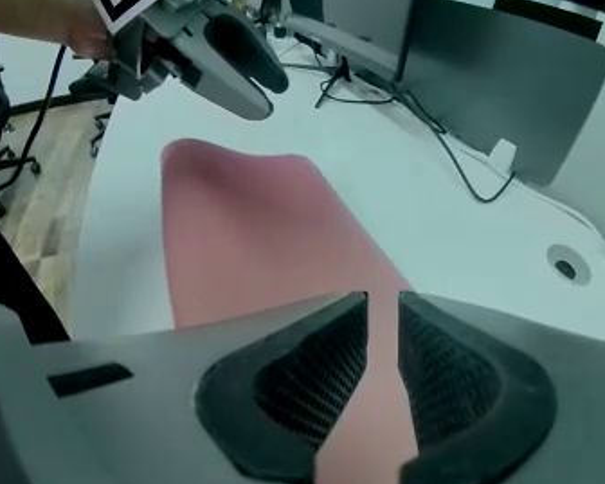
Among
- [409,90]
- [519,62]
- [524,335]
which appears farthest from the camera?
[409,90]

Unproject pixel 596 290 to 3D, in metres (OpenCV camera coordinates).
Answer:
(0.334, 0.089, 0.214)

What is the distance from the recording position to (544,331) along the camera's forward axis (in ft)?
0.198

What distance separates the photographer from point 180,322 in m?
0.222

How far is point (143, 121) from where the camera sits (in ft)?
1.417

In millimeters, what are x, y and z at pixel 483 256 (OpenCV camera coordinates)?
(197, 27, 266)

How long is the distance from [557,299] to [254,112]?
14.30 inches

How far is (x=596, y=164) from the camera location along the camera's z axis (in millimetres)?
357

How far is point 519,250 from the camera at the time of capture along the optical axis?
26.6 cm

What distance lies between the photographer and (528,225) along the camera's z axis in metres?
0.290

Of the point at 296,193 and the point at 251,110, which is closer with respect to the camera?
the point at 251,110

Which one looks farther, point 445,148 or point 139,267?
point 445,148

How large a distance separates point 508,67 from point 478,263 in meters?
0.311

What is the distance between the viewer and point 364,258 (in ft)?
0.876

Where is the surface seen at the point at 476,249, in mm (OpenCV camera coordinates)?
(194, 18, 273)

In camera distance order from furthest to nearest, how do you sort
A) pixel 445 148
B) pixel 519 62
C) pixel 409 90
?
pixel 409 90, pixel 445 148, pixel 519 62

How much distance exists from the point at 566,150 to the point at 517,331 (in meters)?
0.387

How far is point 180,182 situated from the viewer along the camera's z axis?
28.4 cm

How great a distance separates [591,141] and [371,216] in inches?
22.30

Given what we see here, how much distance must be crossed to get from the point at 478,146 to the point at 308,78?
1.504 ft

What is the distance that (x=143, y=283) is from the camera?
24.6cm

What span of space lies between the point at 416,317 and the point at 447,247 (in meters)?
0.220

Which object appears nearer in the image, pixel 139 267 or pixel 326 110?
pixel 139 267
